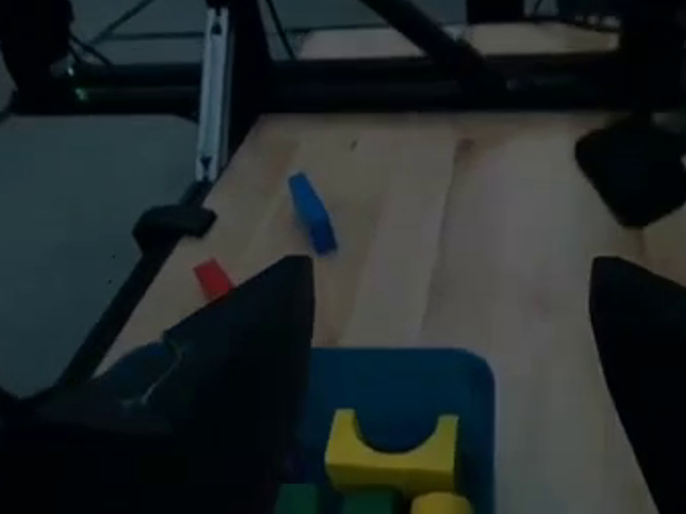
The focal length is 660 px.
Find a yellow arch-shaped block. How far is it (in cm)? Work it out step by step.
Location: (418, 472)
Opposite edges: (328, 449), (456, 456)
Size in pixels = √((456 - 328)² + (456 - 449)²) = 128 px
Real size ≈ 6.0 cm
Depth = focal length · real size / size in pixels = 660 · 6.0 / 128 = 30.9 cm
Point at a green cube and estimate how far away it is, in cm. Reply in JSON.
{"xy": [297, 494], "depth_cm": 30.2}
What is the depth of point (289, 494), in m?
0.303
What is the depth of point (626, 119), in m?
0.558
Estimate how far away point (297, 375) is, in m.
0.095
